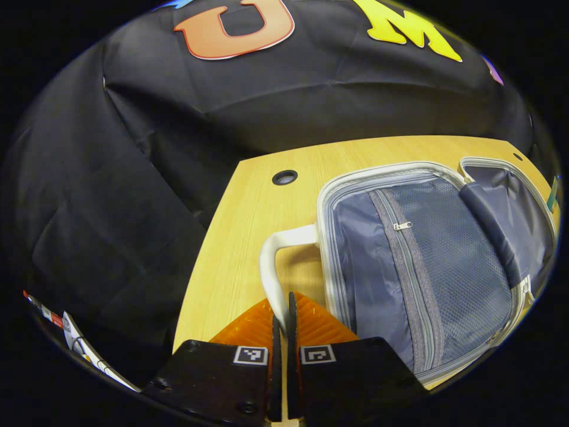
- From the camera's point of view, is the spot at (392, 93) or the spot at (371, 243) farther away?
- the spot at (392, 93)
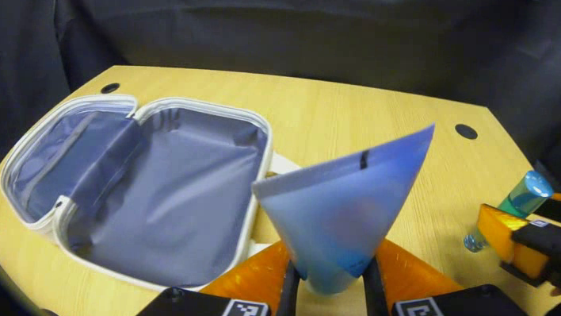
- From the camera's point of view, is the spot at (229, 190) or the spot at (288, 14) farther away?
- the spot at (288, 14)
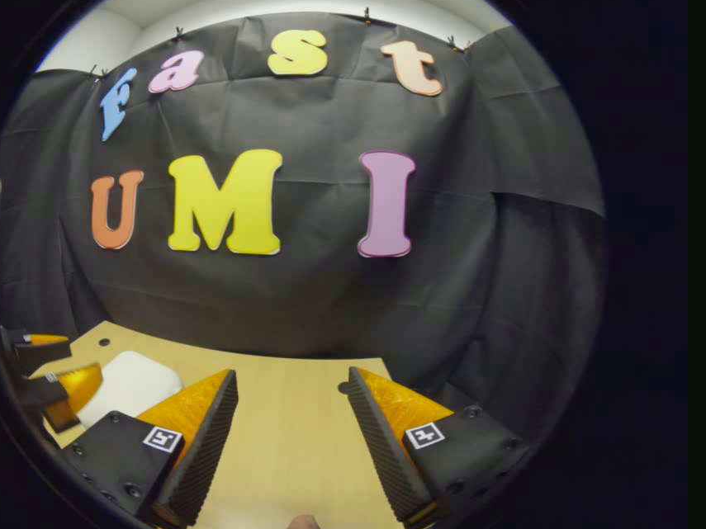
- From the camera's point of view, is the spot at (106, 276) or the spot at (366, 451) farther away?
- the spot at (106, 276)
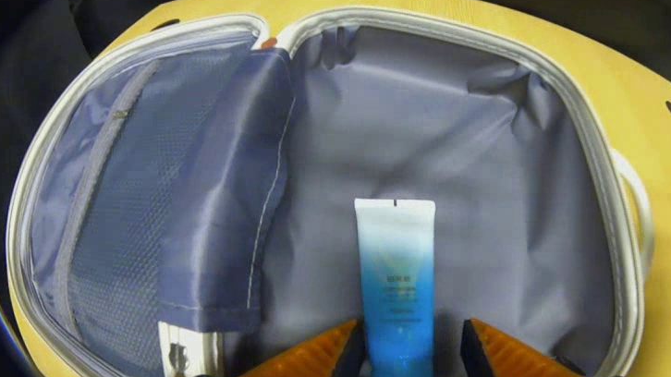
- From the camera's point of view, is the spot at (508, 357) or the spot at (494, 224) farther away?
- the spot at (494, 224)
